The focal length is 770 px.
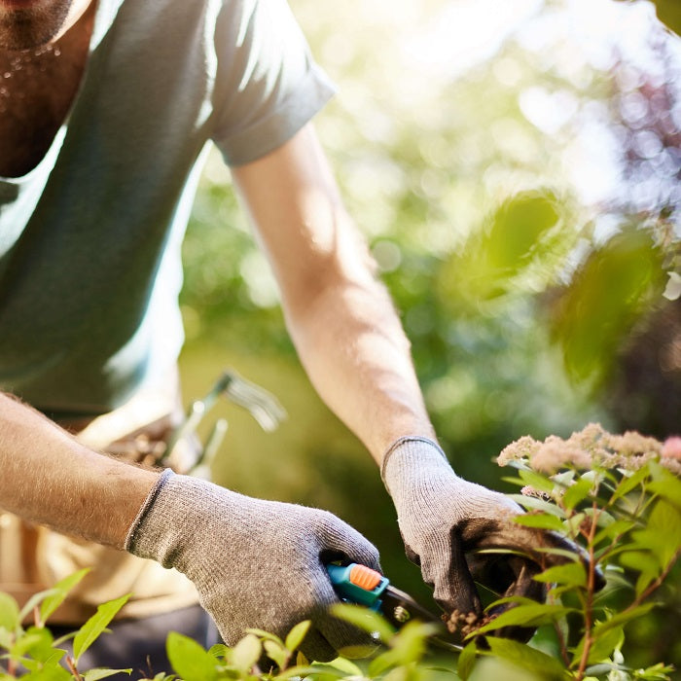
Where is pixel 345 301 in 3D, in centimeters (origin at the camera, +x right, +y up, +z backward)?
(1, 7, -138)

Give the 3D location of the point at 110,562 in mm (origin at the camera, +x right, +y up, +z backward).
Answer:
(-444, -429, -1485)

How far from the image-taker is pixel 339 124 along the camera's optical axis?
5.05m

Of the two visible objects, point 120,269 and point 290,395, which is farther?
point 290,395

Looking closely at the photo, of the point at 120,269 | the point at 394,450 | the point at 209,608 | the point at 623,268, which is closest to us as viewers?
the point at 623,268

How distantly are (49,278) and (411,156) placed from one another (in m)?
4.05

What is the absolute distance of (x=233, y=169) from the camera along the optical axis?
1.46 metres

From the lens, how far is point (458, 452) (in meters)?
4.07

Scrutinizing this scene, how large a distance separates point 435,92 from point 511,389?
7.13 ft

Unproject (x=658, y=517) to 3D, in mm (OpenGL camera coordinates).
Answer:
(261, -145, -633)

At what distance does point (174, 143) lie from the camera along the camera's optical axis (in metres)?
1.34

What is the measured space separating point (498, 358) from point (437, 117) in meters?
1.83

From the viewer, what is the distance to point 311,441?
432 cm

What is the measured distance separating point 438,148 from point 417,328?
1.52m

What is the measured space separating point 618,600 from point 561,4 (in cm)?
231

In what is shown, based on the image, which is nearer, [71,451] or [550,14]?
[71,451]

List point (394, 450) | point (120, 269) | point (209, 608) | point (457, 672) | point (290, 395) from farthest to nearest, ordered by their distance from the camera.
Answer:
1. point (290, 395)
2. point (120, 269)
3. point (394, 450)
4. point (209, 608)
5. point (457, 672)

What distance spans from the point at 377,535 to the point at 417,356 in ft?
3.18

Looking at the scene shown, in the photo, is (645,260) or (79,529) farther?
(79,529)

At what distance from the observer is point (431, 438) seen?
3.67 ft

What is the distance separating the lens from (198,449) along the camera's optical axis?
5.90ft

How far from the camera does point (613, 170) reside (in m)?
0.90

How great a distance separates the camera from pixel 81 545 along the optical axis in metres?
1.50
